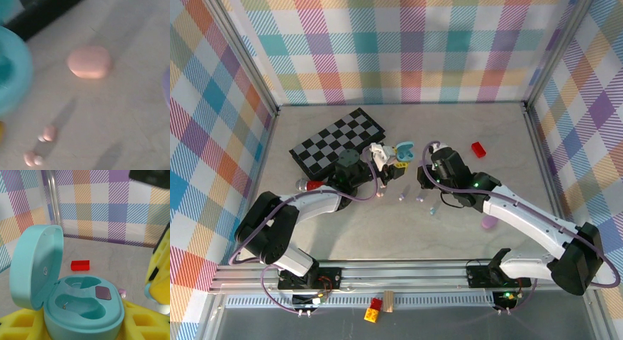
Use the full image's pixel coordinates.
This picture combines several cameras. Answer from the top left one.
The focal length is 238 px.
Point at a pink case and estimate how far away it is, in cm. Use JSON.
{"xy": [89, 62], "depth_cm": 31.7}
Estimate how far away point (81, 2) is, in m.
0.39
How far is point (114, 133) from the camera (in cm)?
29.9
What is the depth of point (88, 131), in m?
0.31
